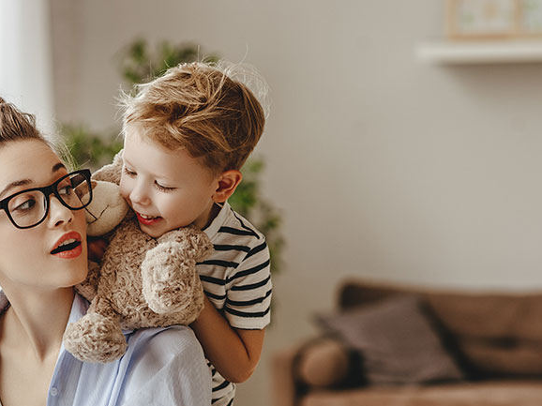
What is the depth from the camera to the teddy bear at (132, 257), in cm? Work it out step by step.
Opposite edges: (120, 153), (83, 361)
True size across the line of sight: about 26.5 cm
Size in the image = sqrt((120 - 83)^2 + (361 - 153)^2) = 211 px
Focal length: about 2320 px
Depth = focal length * true size / size in the image = 2320 * 26.5 / 211 = 291.4 cm
